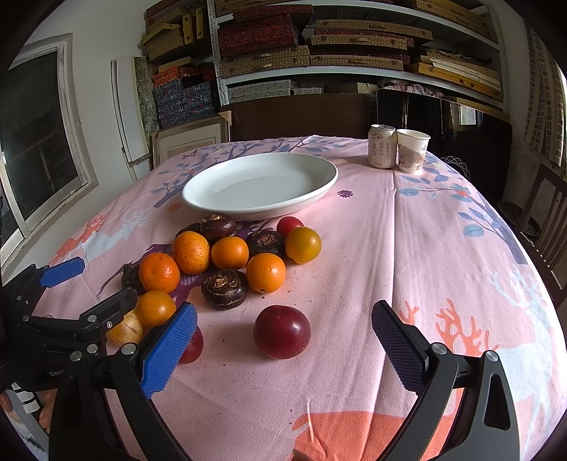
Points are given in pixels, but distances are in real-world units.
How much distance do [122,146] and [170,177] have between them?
110.2 cm

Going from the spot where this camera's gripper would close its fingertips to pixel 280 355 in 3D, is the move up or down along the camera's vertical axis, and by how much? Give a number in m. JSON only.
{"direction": "down", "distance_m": 0.041}

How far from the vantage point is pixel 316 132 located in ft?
3.723

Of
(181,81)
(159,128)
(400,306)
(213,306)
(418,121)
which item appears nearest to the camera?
(400,306)

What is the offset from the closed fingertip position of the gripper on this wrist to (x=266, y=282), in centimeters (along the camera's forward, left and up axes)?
(5.5, 1.7, 0.1)

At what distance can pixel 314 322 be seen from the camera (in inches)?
6.68

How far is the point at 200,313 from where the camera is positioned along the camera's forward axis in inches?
7.34

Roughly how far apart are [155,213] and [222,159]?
27.8cm

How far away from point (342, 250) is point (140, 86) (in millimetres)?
1791

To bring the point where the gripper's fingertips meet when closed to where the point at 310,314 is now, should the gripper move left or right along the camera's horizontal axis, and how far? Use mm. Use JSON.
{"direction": "right", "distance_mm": 21}

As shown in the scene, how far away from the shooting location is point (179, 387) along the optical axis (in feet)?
0.411

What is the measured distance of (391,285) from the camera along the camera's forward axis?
0.185m

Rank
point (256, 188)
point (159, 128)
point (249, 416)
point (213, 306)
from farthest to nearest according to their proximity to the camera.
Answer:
1. point (159, 128)
2. point (256, 188)
3. point (213, 306)
4. point (249, 416)

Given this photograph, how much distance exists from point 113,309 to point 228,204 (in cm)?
24.6

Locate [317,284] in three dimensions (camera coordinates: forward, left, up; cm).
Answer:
(20.3, -3.1, -4.1)

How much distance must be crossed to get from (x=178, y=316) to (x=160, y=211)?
0.341 m

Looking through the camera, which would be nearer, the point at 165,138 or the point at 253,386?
the point at 253,386

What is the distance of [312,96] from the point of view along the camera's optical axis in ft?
3.370

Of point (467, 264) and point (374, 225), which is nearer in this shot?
point (467, 264)

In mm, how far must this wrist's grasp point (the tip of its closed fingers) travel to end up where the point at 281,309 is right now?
20

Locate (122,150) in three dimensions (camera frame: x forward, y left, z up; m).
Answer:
(1.096, 1.116, 0.623)

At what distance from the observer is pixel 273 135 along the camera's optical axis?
3.922 feet

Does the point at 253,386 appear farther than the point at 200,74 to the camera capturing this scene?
No

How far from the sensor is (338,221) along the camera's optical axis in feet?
0.921

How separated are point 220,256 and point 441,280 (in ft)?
0.742

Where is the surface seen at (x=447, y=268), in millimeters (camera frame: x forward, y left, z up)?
(187, -175, -29)

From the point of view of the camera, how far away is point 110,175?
41.04 inches
